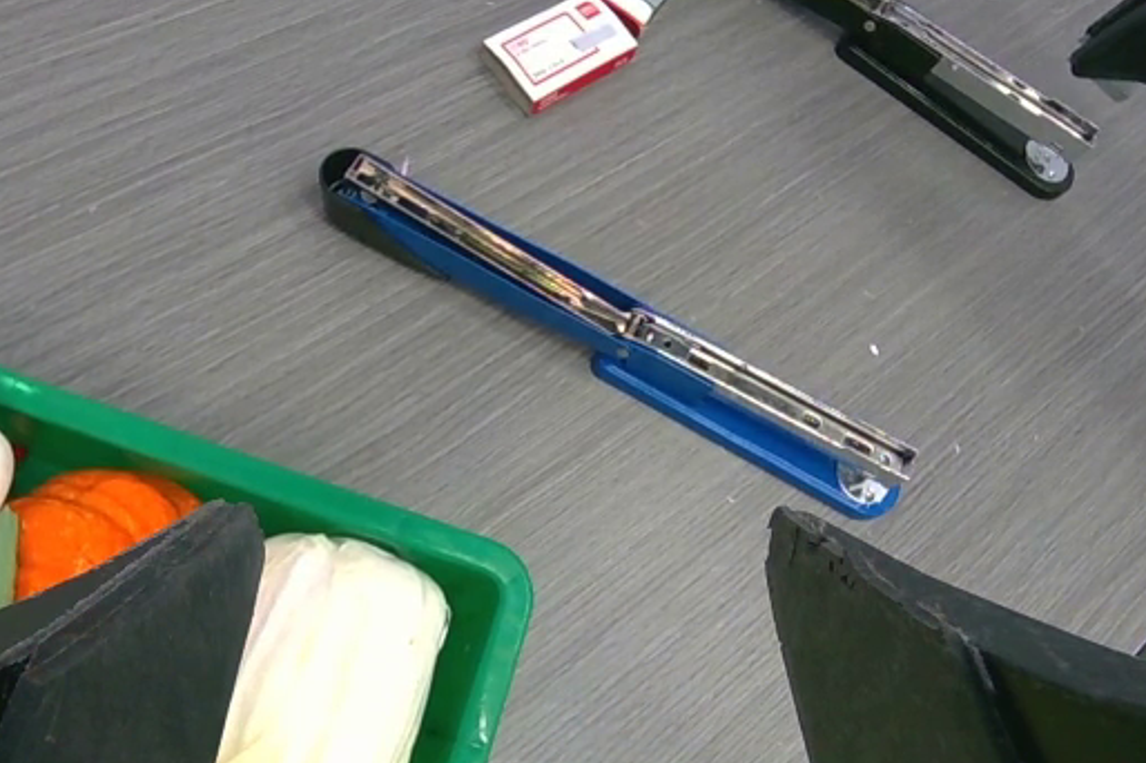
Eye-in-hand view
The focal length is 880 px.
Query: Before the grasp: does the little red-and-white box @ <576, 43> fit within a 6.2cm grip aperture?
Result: yes
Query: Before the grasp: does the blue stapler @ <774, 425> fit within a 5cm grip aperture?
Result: yes
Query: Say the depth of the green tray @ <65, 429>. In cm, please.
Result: ~27cm
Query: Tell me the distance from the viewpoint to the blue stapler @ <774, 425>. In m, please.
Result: ~0.38m
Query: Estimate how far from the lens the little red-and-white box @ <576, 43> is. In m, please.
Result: ~0.42m
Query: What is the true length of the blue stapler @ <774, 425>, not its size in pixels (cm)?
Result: ~29cm
